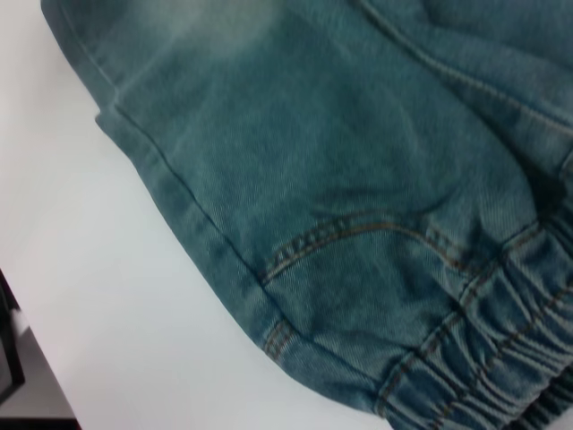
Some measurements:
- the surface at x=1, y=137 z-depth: 16.7 inches
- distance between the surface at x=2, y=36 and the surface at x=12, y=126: 4.3 inches
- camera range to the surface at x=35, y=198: 15.1 inches
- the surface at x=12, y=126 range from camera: 16.6 inches
